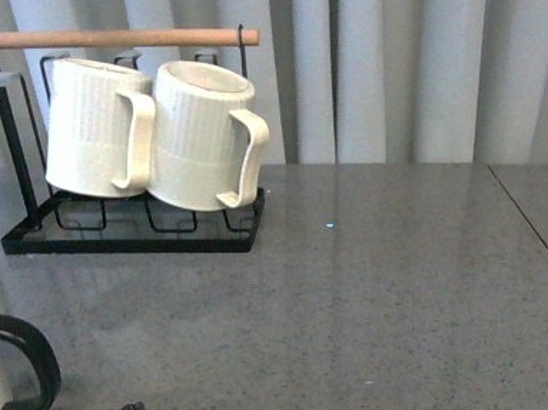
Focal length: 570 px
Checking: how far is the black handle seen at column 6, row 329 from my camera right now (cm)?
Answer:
Approximately 27.9 cm.
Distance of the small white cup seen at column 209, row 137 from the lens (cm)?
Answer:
43.3 cm.
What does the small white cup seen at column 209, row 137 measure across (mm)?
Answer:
Looks like 88 mm.
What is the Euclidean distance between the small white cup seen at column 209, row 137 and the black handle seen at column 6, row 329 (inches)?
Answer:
About 8.5 in.
